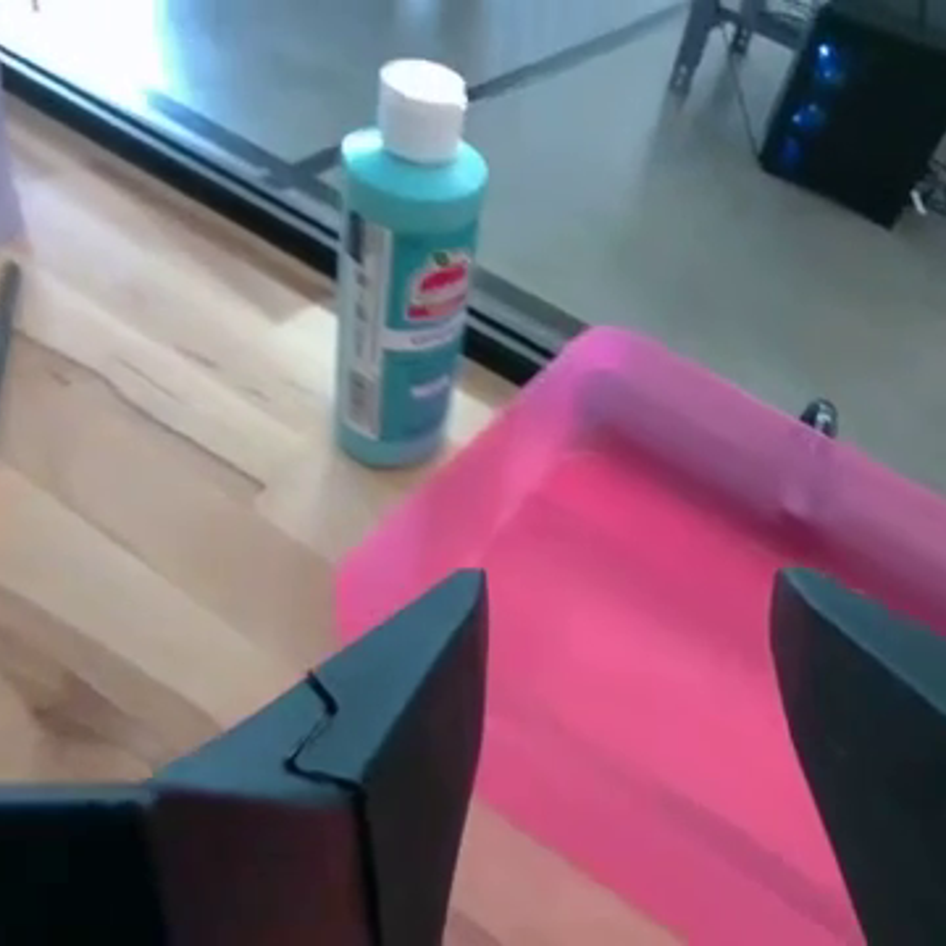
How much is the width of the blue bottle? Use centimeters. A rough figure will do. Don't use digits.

Five centimetres.

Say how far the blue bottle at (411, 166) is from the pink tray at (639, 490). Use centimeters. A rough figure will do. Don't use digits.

Eighteen centimetres.

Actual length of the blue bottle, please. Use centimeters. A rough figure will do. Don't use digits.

Sixteen centimetres.

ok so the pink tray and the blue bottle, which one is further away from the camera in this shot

The pink tray.

